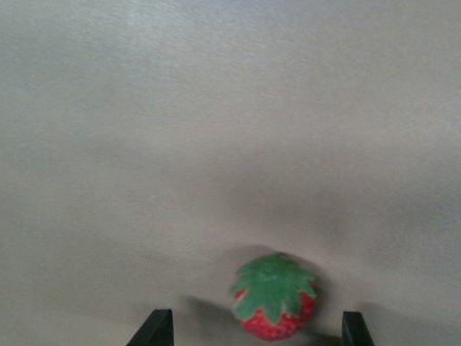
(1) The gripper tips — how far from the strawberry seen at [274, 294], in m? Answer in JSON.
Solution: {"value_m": 0.032}
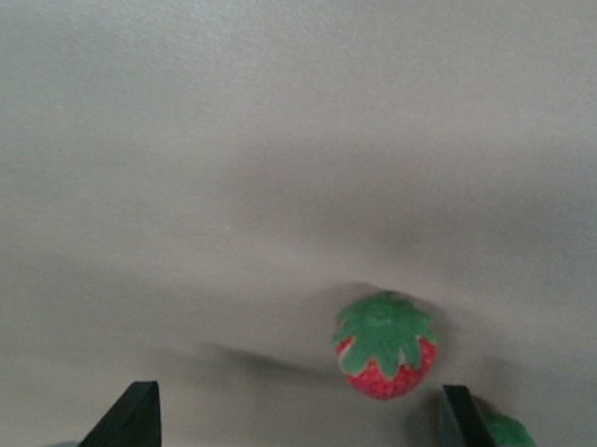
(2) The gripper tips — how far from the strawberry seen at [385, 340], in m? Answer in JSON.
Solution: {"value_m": 0.031}
